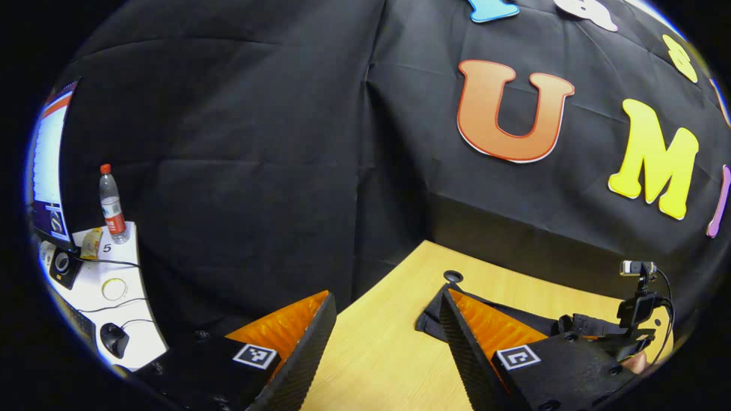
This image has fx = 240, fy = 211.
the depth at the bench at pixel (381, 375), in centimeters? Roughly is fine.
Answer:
28 cm.
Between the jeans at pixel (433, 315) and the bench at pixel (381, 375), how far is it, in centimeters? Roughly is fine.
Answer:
18 cm.
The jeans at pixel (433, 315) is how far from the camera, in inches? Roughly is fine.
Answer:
16 in.
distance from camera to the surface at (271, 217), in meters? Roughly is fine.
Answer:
0.68 m.
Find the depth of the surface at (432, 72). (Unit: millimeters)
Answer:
579 mm.
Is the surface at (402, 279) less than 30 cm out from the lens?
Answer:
No.
